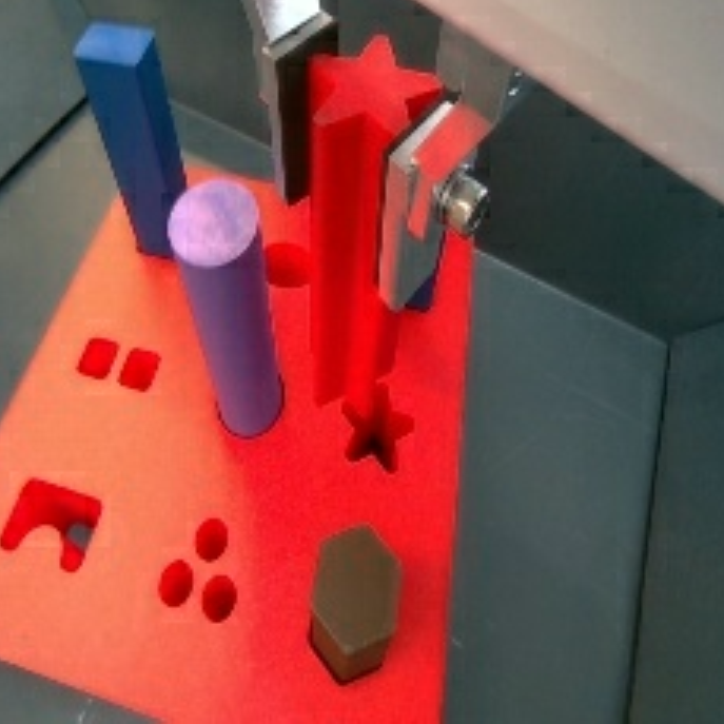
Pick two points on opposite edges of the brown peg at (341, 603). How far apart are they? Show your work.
True size ≈ 2.9 cm
Opposite edges: (311, 603), (396, 603)
Size in the image = 396 - 311 = 85 px
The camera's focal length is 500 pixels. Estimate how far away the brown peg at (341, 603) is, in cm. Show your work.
Distance from the camera = focal length * true size / size in the image = 500 * 2.9 / 85 = 17.1 cm
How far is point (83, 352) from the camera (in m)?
0.270
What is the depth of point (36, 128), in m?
0.414
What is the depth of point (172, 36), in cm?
41.6
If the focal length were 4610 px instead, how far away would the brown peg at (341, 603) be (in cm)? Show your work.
Distance from the camera = focal length * true size / size in the image = 4610 * 2.9 / 85 = 157.3 cm
